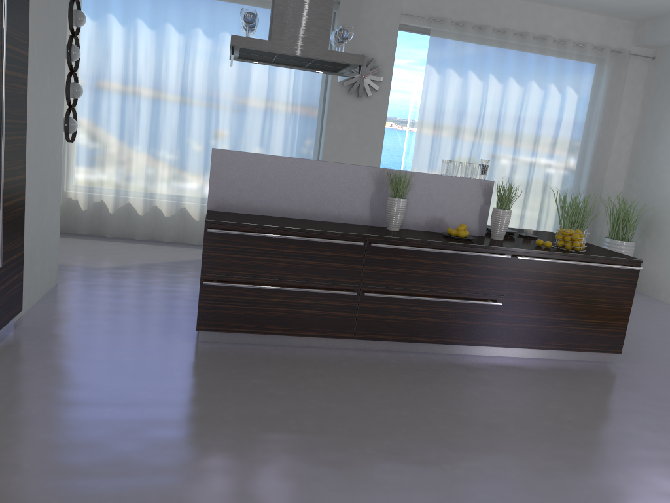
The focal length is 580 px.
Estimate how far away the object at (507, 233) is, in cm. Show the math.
Edge pixels: (486, 231), (514, 235)
Physical size ≈ 24.2 cm
Apparent size = √((514 − 486)² + (235 − 231)²) = 28 px
Distance from the camera = focal length × physical size / apparent size = 580 × 24.2 / 28 = 501.3 cm
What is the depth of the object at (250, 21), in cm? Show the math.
Edge pixels: (245, 7), (249, 36)
Physical size ≈ 21.7 cm
Apparent size = √((249 − 245)² + (36 − 7)²) = 29 px
Distance from the camera = focal length × physical size / apparent size = 580 × 21.7 / 29 = 434.0 cm
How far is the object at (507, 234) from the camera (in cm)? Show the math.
Edge pixels: (486, 230), (514, 234)
Physical size ≈ 24.8 cm
Apparent size = √((514 − 486)² + (234 − 230)²) = 28 px
Distance from the camera = focal length × physical size / apparent size = 580 × 24.8 / 28 = 513.7 cm
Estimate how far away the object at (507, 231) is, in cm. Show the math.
Edge pixels: (486, 230), (514, 230)
Physical size ≈ 24.5 cm
Apparent size = 514 − 486 = 28 px
Distance from the camera = focal length × physical size / apparent size = 580 × 24.5 / 28 = 507.5 cm
